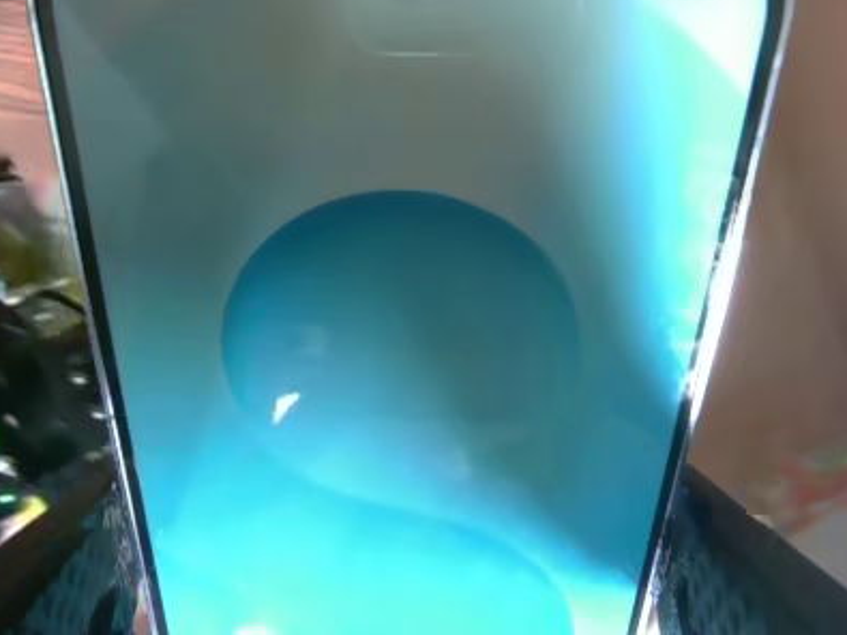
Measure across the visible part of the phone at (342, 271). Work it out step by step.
Physical size ≈ 7.1 cm
Edges: (82, 271), (732, 271)
Size in the image = 732 − 82 = 650 px
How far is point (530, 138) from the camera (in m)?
0.07
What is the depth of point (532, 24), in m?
0.07
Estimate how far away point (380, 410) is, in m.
0.08
